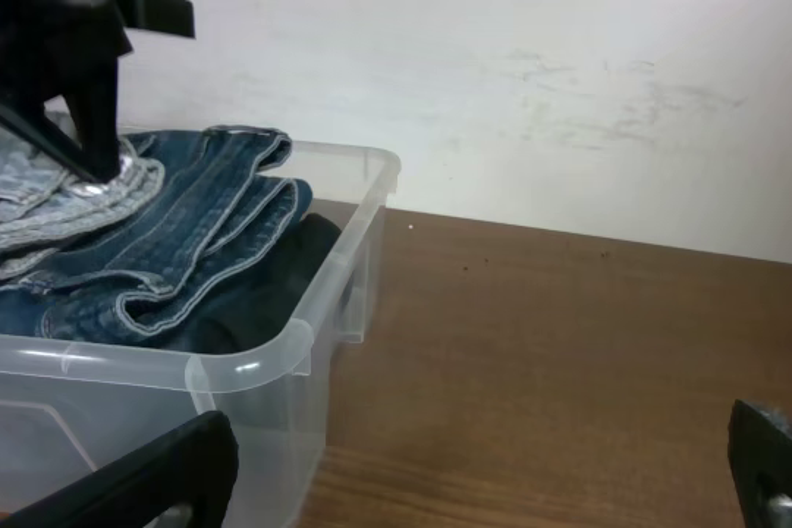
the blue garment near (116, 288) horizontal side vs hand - left
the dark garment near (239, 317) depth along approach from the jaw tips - 14.2 centimetres
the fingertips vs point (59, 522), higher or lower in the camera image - higher
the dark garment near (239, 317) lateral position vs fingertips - 11.8 centimetres to the left
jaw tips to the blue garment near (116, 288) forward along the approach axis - 12.0 centimetres
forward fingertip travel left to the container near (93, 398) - 7.1 centimetres
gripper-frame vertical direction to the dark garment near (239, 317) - down
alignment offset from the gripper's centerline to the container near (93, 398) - 14.3 centimetres to the left, 5.3 centimetres down
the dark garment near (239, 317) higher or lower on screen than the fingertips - higher
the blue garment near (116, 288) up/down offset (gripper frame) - 3.0 centimetres down
